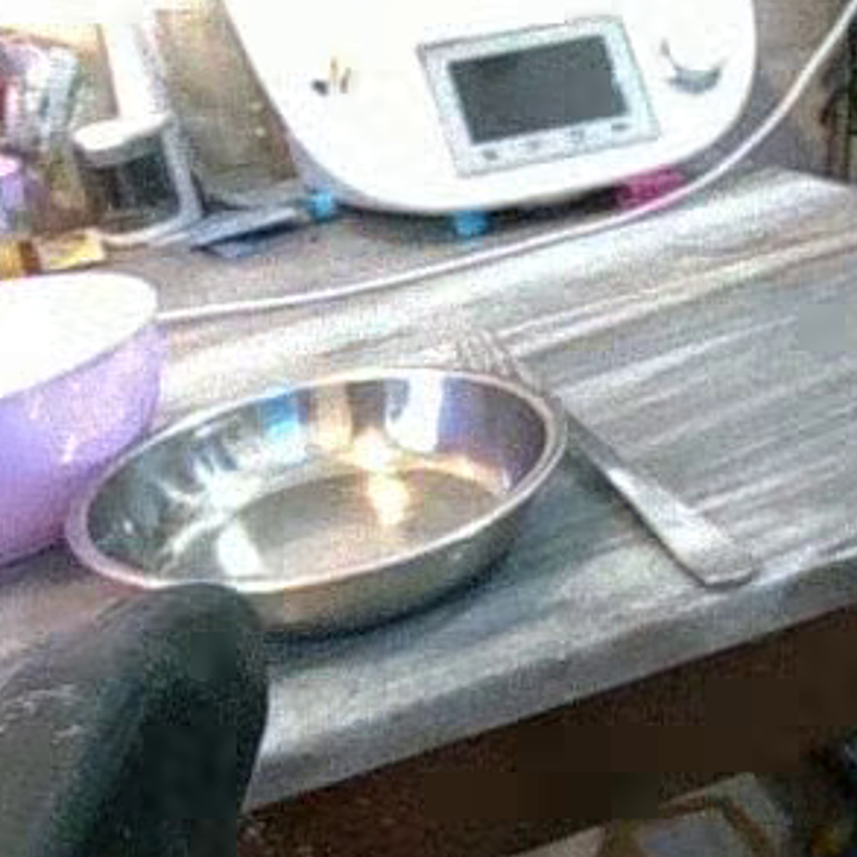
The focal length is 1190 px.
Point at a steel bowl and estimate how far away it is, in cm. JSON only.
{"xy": [346, 498], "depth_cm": 36.9}
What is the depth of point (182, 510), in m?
0.359
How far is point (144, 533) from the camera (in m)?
0.345
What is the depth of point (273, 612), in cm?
29.3
